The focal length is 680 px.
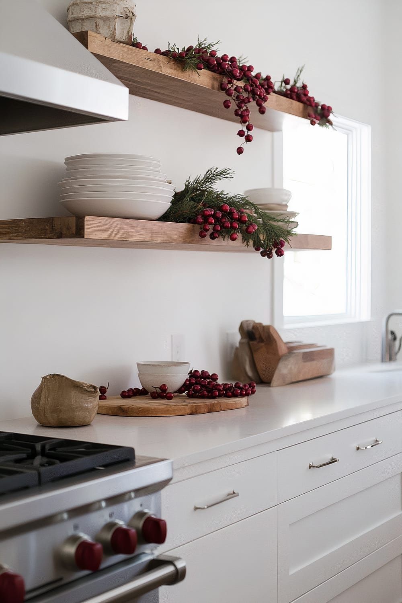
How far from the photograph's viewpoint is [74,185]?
5.75 feet

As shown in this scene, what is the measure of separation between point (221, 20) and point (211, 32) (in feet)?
0.29

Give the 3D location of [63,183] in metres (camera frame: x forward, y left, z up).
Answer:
(1.78, 0.36, 0.31)

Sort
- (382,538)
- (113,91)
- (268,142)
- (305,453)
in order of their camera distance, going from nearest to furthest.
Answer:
1. (113,91)
2. (305,453)
3. (382,538)
4. (268,142)

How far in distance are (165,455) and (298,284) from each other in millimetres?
1874

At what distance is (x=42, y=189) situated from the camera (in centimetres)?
188

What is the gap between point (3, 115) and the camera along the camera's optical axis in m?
1.67

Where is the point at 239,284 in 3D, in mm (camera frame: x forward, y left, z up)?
(2615, -149, 67)

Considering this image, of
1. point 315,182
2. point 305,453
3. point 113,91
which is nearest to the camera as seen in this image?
point 113,91

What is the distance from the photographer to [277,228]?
2.17 metres

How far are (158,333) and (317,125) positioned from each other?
1.35m

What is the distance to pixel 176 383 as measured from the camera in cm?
201

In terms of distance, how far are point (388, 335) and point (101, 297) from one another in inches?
71.1

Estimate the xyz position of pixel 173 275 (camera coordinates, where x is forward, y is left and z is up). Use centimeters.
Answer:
(231, 9, 9)

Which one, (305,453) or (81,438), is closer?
(81,438)

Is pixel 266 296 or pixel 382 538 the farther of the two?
pixel 266 296

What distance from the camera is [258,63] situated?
2.67 meters

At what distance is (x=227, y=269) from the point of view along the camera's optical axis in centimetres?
255

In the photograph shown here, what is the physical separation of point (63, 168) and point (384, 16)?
2.43m

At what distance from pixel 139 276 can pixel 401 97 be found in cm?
220

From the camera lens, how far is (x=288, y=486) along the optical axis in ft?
5.77

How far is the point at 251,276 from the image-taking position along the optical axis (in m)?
2.68

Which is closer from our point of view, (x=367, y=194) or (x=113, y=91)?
(x=113, y=91)
